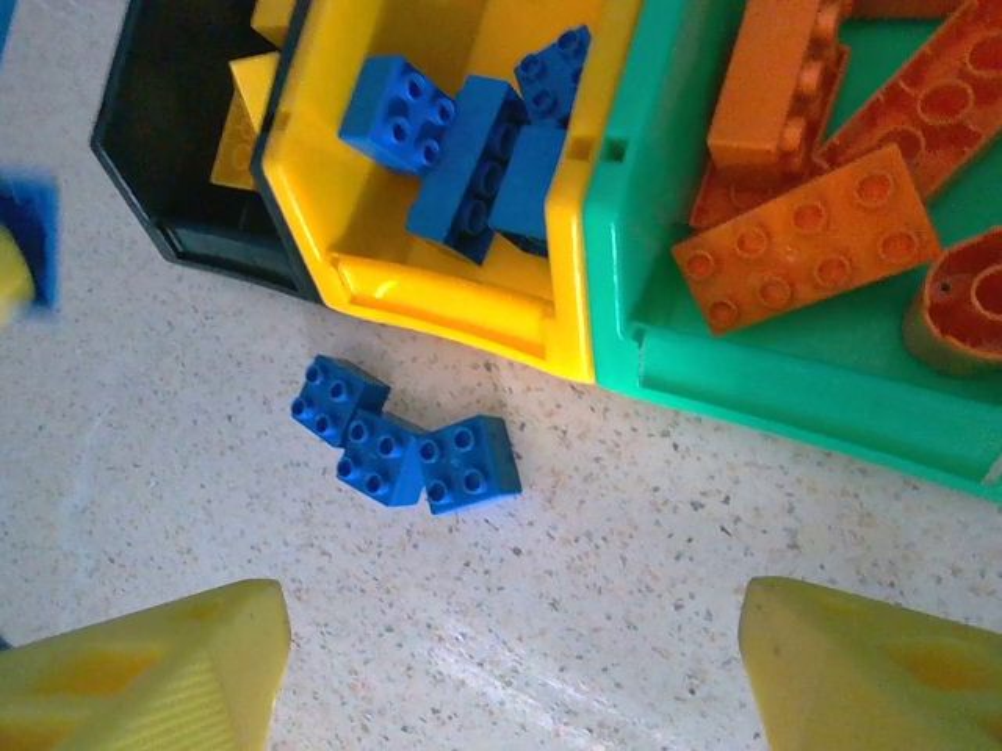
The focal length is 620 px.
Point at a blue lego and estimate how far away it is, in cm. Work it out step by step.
Position in the image: (398, 116)
Endpoints: (382, 164), (416, 70)
Apparent size = √((416 - 382)² + (164 - 70)²) = 100 px
Real size ≈ 3.4 cm
Distance = focal length · real size / apparent size = 620 · 3.4 / 100 = 21.1 cm
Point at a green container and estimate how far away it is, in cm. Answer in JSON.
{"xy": [825, 376], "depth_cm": 15.5}
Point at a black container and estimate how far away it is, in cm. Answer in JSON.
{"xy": [168, 93], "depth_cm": 28.3}
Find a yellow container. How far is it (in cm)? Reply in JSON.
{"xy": [517, 305], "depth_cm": 19.7}
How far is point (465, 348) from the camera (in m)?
0.259
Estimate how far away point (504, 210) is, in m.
0.215
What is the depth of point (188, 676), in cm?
6.6
